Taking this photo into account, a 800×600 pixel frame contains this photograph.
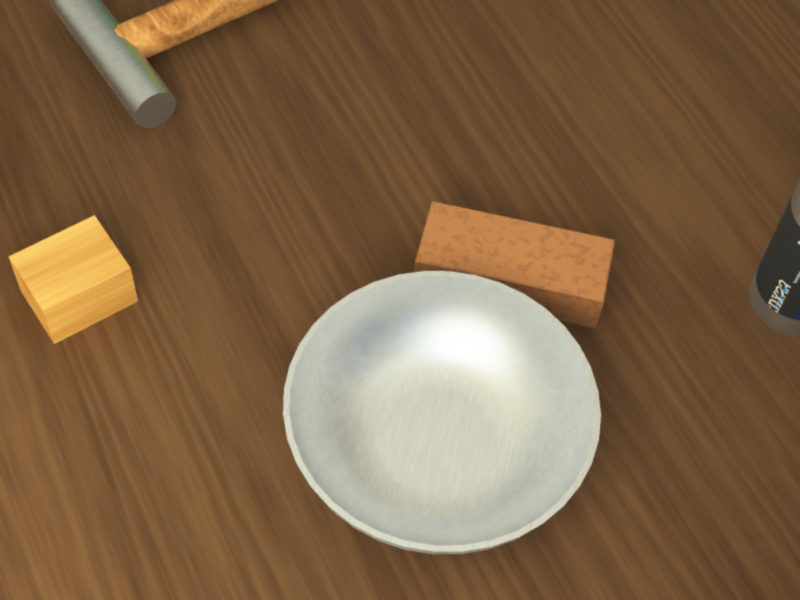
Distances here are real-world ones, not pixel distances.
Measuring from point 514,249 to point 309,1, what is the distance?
0.789 feet

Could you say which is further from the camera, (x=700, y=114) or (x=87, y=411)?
(x=700, y=114)

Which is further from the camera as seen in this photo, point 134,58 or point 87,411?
point 134,58

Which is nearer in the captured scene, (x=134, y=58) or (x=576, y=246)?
(x=576, y=246)

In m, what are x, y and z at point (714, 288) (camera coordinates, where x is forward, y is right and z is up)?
(0.753, 0.174, 0.006)

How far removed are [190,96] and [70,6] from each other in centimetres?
9.1

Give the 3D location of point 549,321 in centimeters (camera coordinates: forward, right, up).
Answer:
(68.6, 7.5, -1.1)

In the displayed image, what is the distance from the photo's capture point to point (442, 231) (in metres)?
0.732

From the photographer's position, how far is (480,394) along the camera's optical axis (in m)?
0.706

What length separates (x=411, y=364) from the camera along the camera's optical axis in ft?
2.335

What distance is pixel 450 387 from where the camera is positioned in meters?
0.708

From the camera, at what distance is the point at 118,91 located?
2.595 feet

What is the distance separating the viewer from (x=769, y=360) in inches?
28.72

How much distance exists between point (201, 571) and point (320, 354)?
4.77 inches

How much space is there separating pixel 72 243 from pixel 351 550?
218 millimetres

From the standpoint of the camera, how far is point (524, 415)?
69.7 cm

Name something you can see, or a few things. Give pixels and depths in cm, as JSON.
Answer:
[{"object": "bowl", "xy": [441, 412], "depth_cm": 70.0}]

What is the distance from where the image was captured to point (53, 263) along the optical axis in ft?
2.318
